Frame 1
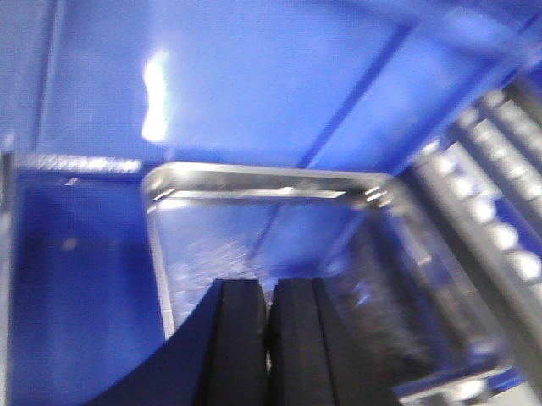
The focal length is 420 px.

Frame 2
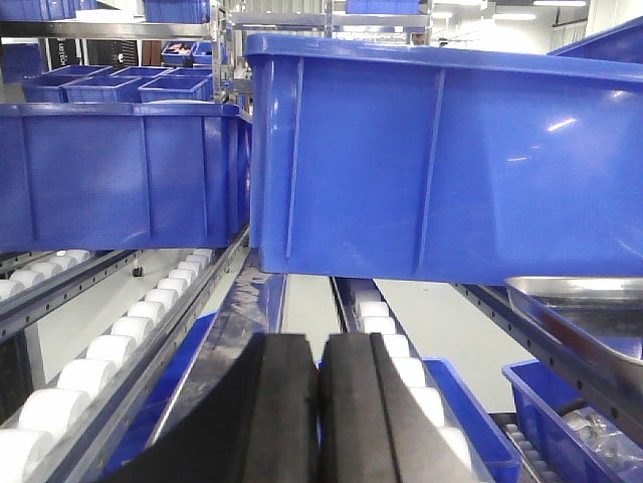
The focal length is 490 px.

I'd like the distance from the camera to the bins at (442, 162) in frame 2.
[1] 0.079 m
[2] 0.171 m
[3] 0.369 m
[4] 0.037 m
3
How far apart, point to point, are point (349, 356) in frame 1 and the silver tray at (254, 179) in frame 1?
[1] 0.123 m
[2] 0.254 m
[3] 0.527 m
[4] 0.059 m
2
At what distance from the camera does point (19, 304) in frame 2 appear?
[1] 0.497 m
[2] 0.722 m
1
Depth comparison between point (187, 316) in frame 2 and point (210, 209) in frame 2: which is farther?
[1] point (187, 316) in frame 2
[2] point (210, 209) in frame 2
2
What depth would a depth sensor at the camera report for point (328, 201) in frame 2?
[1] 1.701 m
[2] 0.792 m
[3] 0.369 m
3
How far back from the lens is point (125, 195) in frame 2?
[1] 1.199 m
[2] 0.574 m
2
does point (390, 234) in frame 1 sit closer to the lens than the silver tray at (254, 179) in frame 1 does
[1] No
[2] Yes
1
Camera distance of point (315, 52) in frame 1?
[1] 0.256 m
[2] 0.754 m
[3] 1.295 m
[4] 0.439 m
1
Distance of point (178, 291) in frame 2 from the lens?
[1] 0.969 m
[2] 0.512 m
2
